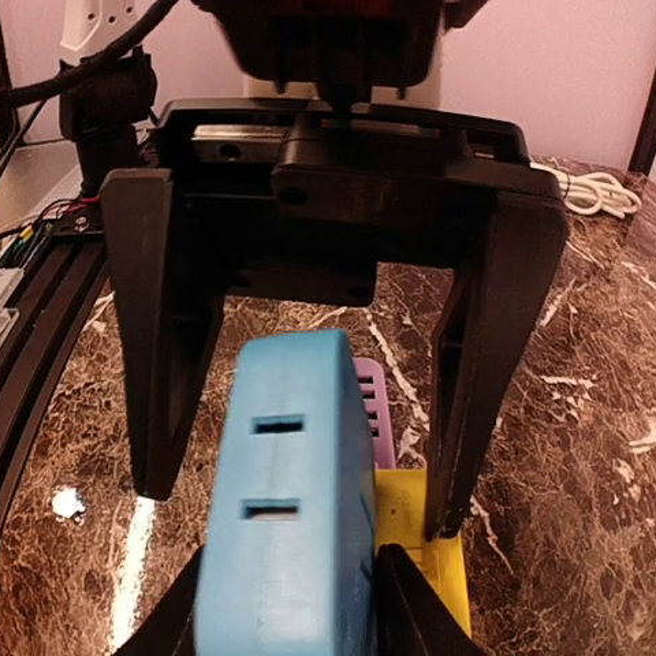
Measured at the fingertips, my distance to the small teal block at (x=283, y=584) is 1.7 inches.
